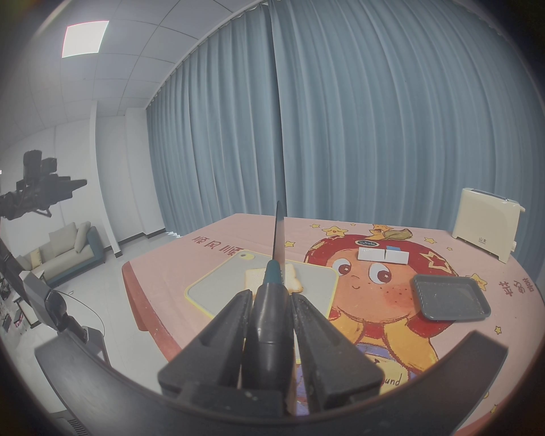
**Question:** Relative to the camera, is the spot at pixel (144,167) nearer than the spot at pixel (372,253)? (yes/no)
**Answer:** No

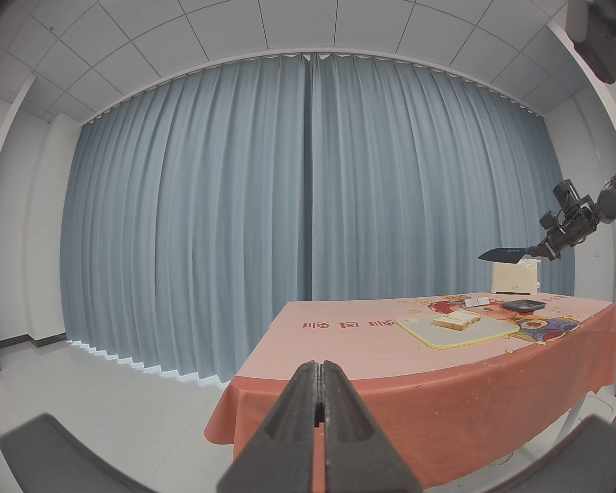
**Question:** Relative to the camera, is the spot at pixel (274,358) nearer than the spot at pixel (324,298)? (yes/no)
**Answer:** Yes

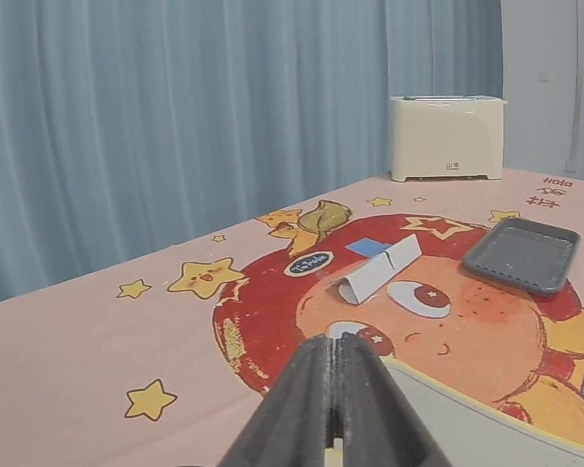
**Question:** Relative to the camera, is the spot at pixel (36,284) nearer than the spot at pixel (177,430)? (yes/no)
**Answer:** No

